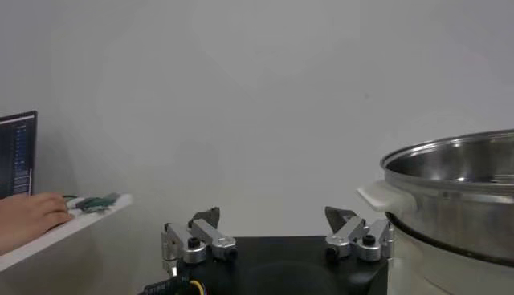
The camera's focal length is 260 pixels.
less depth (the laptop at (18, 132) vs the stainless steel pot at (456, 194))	the stainless steel pot
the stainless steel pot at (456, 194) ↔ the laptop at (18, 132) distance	35.5 in
